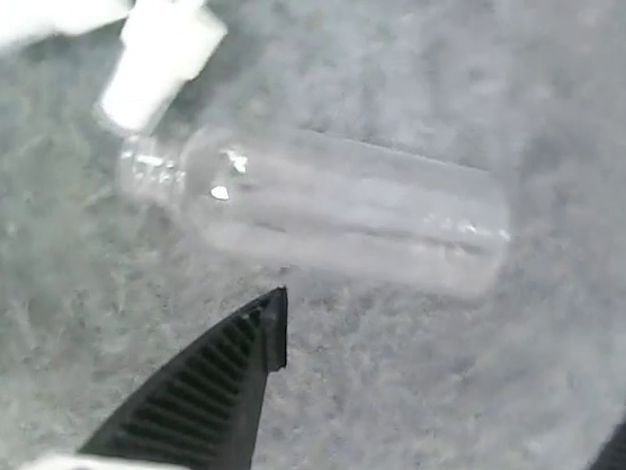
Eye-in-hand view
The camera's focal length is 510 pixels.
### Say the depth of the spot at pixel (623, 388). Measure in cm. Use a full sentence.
The spot at pixel (623, 388) is at a depth of 23.4 cm.

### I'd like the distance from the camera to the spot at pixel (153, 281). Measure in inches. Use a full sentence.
The range from the camera to the spot at pixel (153, 281) is 7.5 in.

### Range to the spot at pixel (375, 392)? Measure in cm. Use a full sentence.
The spot at pixel (375, 392) is at a depth of 22.3 cm.

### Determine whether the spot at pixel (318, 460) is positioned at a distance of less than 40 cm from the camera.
yes

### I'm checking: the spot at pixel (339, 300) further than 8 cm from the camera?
yes

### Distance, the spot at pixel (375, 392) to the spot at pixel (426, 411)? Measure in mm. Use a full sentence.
Measured point to point, the spot at pixel (375, 392) and the spot at pixel (426, 411) are 27 mm apart.

